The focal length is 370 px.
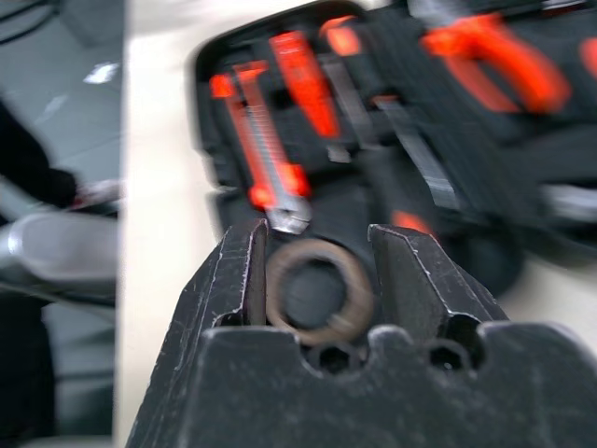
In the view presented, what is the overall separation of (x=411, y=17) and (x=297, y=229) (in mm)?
173

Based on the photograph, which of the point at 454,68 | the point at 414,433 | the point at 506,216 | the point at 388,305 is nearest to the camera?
the point at 414,433

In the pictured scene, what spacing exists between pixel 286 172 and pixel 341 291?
0.08 metres

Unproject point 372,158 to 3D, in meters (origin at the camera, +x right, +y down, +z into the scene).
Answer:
(0.045, -0.037, 0.212)

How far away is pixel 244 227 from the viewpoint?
0.09m

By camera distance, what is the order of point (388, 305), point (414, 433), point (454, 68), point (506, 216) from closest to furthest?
point (414, 433), point (388, 305), point (506, 216), point (454, 68)

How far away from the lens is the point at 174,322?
6.4 cm

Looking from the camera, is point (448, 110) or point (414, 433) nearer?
point (414, 433)

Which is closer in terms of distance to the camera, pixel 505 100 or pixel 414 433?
pixel 414 433

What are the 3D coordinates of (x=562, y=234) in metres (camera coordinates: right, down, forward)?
(0.125, 0.006, 0.171)

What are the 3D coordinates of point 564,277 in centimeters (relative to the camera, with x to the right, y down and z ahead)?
(13.1, 2.7, 17.7)

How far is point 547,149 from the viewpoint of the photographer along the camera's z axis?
18.9 centimetres

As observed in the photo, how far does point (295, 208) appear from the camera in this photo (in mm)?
204

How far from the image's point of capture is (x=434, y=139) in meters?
0.21

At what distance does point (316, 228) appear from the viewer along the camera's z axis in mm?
200

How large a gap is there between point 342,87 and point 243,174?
0.294ft

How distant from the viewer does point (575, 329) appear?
16.5 cm

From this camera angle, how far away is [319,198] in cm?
20.9

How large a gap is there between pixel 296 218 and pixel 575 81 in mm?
173

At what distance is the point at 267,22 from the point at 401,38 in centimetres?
10.3

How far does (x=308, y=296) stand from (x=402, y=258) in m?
0.11

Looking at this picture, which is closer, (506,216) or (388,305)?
(388,305)

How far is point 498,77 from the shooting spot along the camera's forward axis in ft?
0.72
